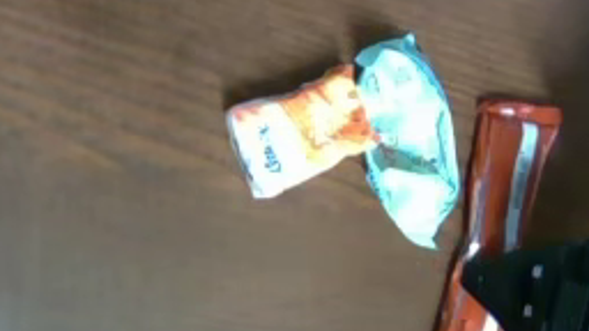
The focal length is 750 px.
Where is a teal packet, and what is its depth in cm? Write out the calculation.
Location: (412, 155)
Edge pixels: (393, 40), (424, 247)
Span in the image = √((424 − 393)² + (247 − 40)²) = 209 px
Physical span ≈ 11.9 cm
Depth = focal length × physical span / span in the image = 750 × 11.9 / 209 = 42.7 cm
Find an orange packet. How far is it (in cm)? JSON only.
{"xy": [514, 139], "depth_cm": 44.7}
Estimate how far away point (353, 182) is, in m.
0.445
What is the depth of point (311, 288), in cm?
44.1
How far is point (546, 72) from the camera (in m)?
0.471
